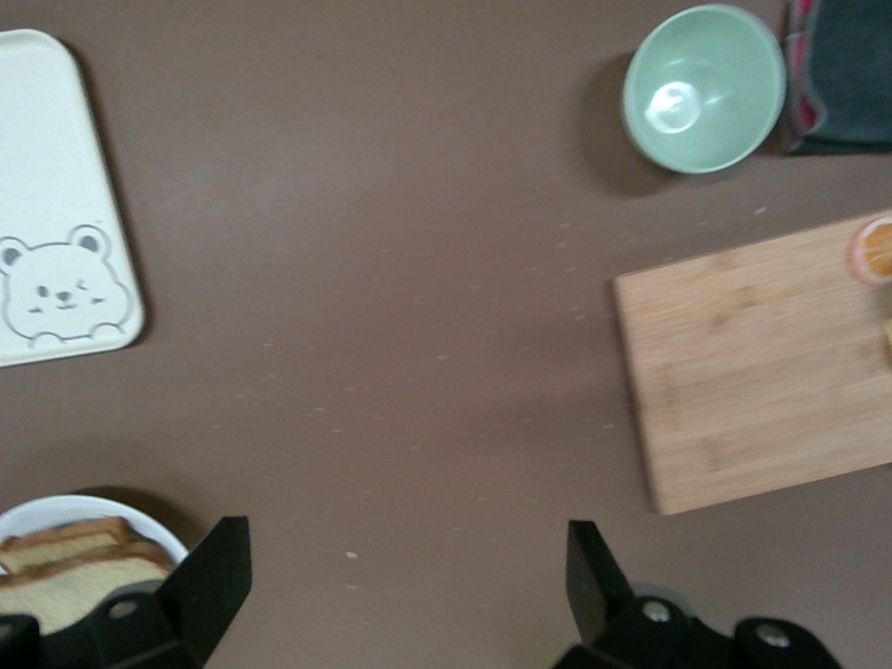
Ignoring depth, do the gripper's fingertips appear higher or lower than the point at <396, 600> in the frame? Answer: higher
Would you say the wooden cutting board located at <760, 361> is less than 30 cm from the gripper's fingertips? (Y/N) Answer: N
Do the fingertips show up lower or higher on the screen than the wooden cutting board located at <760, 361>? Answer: lower
